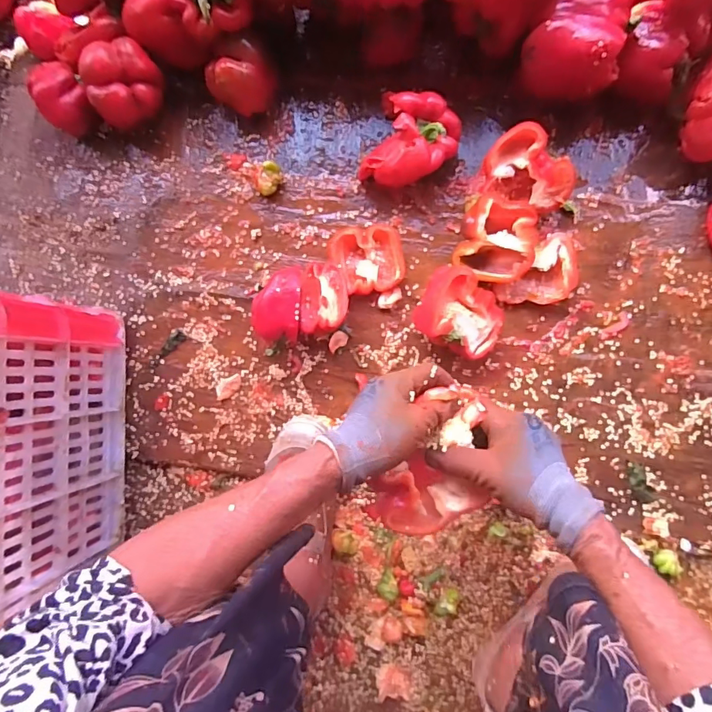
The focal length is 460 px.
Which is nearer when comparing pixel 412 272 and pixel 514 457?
pixel 514 457

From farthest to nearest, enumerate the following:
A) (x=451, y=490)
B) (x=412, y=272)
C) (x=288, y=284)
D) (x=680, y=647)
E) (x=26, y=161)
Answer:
(x=26, y=161)
(x=412, y=272)
(x=288, y=284)
(x=451, y=490)
(x=680, y=647)

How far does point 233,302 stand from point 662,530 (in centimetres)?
58.0

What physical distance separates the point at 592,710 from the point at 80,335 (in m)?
0.565

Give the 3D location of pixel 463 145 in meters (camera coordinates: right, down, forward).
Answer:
(0.134, -0.264, 0.581)

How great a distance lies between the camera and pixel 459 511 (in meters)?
0.418

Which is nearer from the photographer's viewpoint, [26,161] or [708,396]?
[708,396]

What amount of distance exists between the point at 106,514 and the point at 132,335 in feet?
0.738

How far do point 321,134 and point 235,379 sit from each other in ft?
1.101

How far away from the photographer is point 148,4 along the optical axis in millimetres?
547

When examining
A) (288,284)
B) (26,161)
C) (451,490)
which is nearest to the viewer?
(451,490)

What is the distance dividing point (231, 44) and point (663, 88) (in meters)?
0.491

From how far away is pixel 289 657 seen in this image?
312 mm

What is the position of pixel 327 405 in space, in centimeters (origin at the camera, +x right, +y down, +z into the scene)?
(-3.5, 6.2, 57.6)

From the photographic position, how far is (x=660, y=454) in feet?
1.743

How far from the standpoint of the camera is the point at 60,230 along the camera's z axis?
637 millimetres

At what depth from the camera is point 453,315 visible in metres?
0.505

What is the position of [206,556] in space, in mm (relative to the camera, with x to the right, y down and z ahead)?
(-102, 137, 317)

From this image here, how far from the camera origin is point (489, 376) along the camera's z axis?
55.7cm

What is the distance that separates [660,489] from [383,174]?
48.0 centimetres

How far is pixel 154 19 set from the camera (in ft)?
1.812

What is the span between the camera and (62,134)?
2.097ft
